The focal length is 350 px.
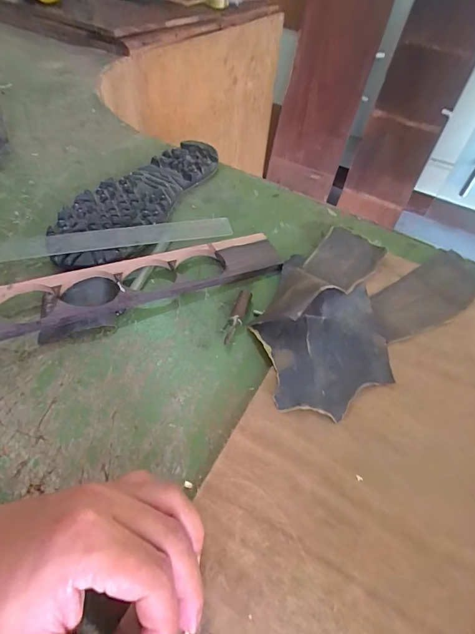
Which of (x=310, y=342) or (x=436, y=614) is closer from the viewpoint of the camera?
(x=436, y=614)

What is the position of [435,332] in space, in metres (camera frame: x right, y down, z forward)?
(0.179, 0.014, 0.318)

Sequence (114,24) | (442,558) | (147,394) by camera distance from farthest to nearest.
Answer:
(114,24) → (147,394) → (442,558)

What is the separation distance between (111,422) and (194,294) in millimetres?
137

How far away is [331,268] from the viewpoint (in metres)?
0.354

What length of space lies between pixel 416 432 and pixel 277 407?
103 millimetres

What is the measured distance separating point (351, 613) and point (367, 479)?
0.071 m

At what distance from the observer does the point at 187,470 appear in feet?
0.779

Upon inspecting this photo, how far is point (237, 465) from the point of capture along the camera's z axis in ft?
0.752

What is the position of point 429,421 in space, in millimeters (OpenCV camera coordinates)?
(143, 78, 262)

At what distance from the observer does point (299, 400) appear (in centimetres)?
25.7

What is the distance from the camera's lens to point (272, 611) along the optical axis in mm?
184

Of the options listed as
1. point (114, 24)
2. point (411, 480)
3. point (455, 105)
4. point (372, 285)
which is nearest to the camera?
point (411, 480)

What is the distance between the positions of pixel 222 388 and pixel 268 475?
0.250 feet

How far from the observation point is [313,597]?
18.9cm

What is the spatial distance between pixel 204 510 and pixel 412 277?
294 mm

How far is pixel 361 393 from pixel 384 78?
239.0 cm

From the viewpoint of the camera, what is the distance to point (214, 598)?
0.185m

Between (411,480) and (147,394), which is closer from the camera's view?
(411,480)

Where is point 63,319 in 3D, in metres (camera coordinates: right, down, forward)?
(-0.142, 0.002, 0.287)

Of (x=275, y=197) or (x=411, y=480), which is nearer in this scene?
(x=411, y=480)

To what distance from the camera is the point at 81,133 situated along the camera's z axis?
0.509 m

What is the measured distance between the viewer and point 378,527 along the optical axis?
0.700 feet
